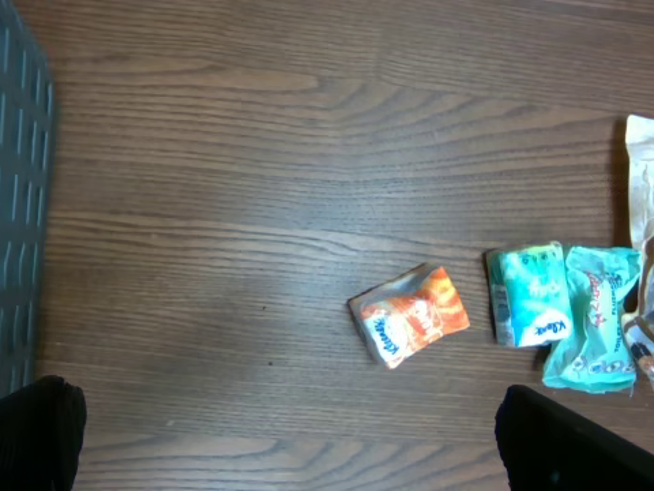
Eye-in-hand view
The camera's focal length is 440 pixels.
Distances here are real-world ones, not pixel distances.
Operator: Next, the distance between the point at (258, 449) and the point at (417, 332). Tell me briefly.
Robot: Approximately 15.0 cm.
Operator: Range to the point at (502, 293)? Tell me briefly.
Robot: Around 35.6 cm.
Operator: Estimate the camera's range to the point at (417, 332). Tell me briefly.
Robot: 32.4 cm from the camera.
